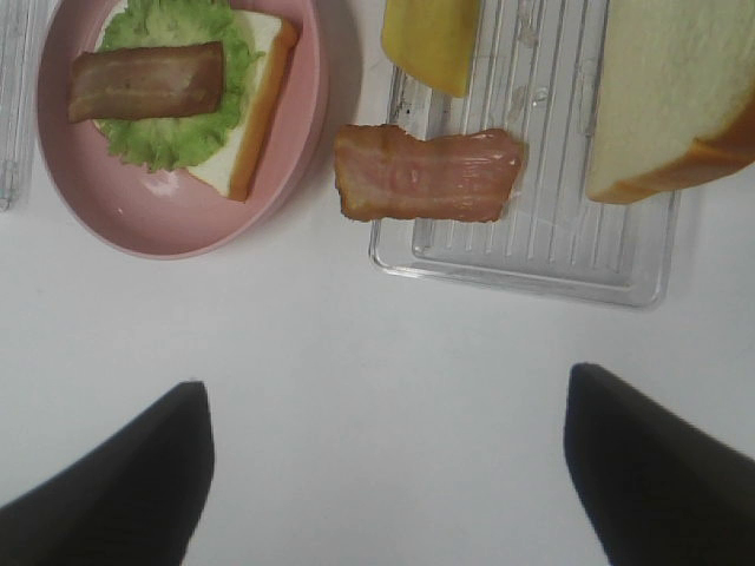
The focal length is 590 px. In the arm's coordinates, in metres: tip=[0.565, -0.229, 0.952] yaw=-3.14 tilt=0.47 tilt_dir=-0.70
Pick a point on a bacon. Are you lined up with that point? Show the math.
Bacon: pixel (392, 176)
Going straight down, the gripper lands at: (508, 296)
Offset right in the image ≈ -0.051 m
Offset up in the image ≈ 0.061 m
Image right, in the arm's axes = (cos(yaw), sin(yaw)) = (cos(-3.14), sin(-3.14)) = (-1.000, -0.002)
Image up, in the arm's axes = (-sin(yaw), cos(yaw)) = (0.002, -1.000)
Move = offset right * image right + offset up * image up = -0.051 * (-1.000, -0.002) + 0.061 * (0.002, -1.000) = (0.051, -0.061) m
New position = tip + move = (0.565, -0.229) + (0.051, -0.061) = (0.616, -0.290) m
Length of the move = sqrt(0.051^2 + (-0.061)^2) = 0.080 m
Lined up (within 0.02 m)? 0.080 >= 0.02, so no
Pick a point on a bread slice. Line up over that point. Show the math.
Bread slice: pixel (675, 126)
Going straight down, the gripper lands at: (508, 296)
Offset right in the image ≈ 0.066 m
Offset up in the image ≈ 0.073 m
Image right, in the arm's axes = (cos(yaw), sin(yaw)) = (cos(-3.14), sin(-3.14)) = (-1.000, -0.002)
Image up, in the arm's axes = (-sin(yaw), cos(yaw)) = (0.002, -1.000)
Move = offset right * image right + offset up * image up = 0.066 * (-1.000, -0.002) + 0.073 * (0.002, -1.000) = (-0.066, -0.073) m
New position = tip + move = (0.565, -0.229) + (-0.066, -0.073) = (0.499, -0.302) m
Length of the move = sqrt((-0.066)^2 + (-0.073)^2) = 0.098 m
Lined up before moving (within 0.02 m)? 0.098 >= 0.02, so no
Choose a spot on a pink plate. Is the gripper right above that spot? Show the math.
Pink plate: pixel (161, 215)
Going straight down, the gripper lands at: (508, 296)
Offset right in the image ≈ -0.221 m
Offset up in the image ≈ 0.041 m
Image right, in the arm's axes = (cos(yaw), sin(yaw)) = (cos(-3.14), sin(-3.14)) = (-1.000, -0.002)
Image up, in the arm's axes = (-sin(yaw), cos(yaw)) = (0.002, -1.000)
Move = offset right * image right + offset up * image up = -0.221 * (-1.000, -0.002) + 0.041 * (0.002, -1.000) = (0.221, -0.041) m
New position = tip + move = (0.565, -0.229) + (0.221, -0.041) = (0.786, -0.270) m
Length of the move = sqrt(0.221^2 + (-0.041)^2) = 0.225 m
Lined up (within 0.02 m)? 0.225 >= 0.02, so no
